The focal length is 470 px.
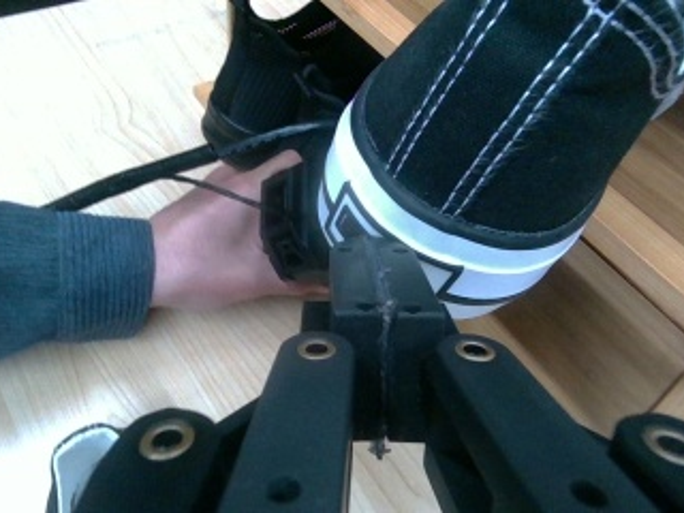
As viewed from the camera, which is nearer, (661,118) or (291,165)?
(661,118)

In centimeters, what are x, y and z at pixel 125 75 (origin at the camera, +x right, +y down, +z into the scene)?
(-21.0, -17.5, 43.8)

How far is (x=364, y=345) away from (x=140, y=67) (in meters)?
0.465

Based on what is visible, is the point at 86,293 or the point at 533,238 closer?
the point at 533,238

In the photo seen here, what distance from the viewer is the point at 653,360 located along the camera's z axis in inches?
14.33

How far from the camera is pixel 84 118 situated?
1.311 ft

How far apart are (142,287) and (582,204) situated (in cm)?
21.1

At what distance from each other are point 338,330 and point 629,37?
0.325 ft

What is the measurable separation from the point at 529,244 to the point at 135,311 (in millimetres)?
204

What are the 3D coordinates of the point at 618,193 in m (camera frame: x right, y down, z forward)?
(0.104, -0.024, 0.179)

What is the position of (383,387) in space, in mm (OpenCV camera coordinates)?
(7, 23, 83)

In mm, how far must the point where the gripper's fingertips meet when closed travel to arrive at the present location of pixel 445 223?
48

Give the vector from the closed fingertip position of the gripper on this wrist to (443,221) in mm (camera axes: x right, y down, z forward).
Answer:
(28, -18, 35)

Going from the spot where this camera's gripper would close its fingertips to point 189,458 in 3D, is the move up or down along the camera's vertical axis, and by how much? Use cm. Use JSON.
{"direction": "down", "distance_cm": 1.7}

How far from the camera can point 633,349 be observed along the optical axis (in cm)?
36.6

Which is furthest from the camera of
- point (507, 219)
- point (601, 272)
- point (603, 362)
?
point (601, 272)

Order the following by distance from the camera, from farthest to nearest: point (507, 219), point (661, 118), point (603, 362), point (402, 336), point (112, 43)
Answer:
point (112, 43) → point (603, 362) → point (661, 118) → point (507, 219) → point (402, 336)

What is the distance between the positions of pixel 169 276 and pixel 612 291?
348 mm

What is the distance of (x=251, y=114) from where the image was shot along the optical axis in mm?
345

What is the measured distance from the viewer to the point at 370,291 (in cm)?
8.8

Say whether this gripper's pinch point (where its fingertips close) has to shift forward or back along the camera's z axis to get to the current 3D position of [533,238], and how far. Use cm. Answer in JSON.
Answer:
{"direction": "forward", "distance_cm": 3.6}

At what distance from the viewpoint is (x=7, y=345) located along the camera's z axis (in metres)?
0.230

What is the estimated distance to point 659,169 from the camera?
0.200 meters

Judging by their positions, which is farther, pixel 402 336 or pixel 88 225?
pixel 88 225

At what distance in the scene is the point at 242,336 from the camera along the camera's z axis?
1.048 feet

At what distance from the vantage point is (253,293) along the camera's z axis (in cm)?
27.8

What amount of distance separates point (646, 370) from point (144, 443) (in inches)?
15.70
